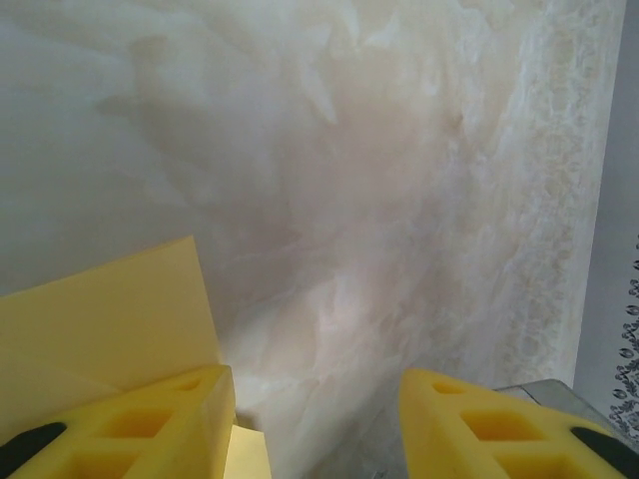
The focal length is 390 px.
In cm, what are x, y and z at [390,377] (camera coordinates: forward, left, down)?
(15.9, -3.2, 5.5)

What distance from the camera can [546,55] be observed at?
0.25 meters

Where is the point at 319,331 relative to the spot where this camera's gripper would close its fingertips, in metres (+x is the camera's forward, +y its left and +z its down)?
(0.029, -0.001, -0.006)

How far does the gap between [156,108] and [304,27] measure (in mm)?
48

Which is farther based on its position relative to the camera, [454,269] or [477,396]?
[454,269]

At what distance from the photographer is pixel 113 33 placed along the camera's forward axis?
0.07 metres

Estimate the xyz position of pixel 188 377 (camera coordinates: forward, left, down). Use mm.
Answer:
(83, 26, 29)

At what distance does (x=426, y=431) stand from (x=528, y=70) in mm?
231

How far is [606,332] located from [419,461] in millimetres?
565

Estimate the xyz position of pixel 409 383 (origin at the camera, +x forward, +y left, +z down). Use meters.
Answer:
(0.085, -0.021, 0.030)

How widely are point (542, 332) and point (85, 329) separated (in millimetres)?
371

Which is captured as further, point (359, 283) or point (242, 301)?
point (359, 283)

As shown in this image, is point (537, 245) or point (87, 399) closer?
point (87, 399)

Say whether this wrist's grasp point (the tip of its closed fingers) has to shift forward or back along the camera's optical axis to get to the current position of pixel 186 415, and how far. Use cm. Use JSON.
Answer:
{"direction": "back", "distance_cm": 2.6}

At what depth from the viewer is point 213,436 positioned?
3.10 inches

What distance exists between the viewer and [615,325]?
498 mm

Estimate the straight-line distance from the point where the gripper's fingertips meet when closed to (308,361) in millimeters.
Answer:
27

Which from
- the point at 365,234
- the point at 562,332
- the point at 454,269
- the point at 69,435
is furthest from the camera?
the point at 562,332

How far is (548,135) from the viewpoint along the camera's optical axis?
0.27m

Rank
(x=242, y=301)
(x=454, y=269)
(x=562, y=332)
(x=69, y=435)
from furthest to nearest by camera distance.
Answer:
(x=562, y=332) → (x=454, y=269) → (x=242, y=301) → (x=69, y=435)

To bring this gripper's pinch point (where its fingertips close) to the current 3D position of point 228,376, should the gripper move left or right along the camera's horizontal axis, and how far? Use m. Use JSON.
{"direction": "left", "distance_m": 0.020}

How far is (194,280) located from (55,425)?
36 millimetres

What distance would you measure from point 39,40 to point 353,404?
135 mm

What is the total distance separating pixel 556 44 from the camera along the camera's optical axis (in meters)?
0.26

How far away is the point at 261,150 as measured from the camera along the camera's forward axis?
9.7cm

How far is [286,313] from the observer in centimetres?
11.1

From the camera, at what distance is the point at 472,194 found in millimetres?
193
